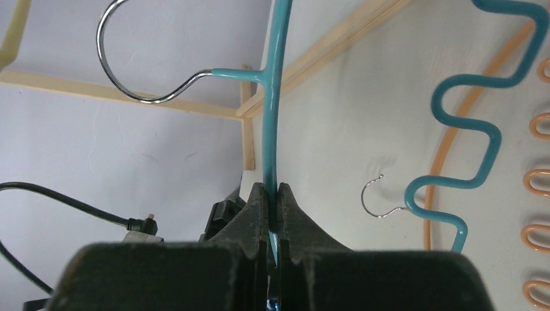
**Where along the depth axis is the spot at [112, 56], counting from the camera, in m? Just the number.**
0.574

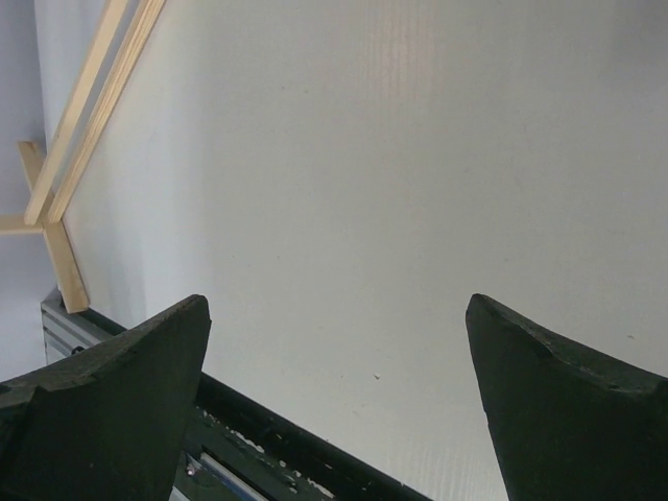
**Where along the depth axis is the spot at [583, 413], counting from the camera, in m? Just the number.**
0.077

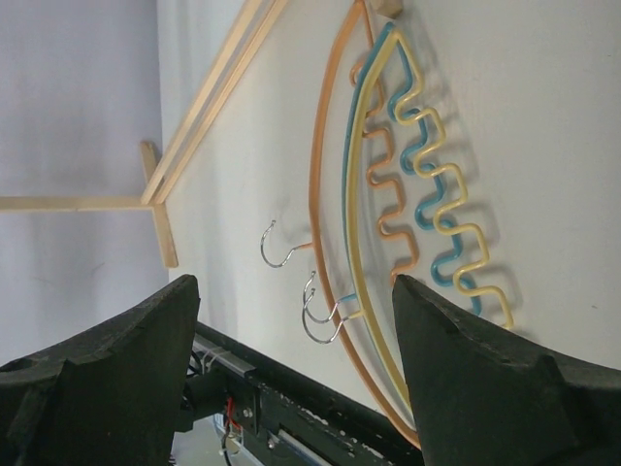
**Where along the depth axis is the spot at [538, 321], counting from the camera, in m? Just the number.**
0.282

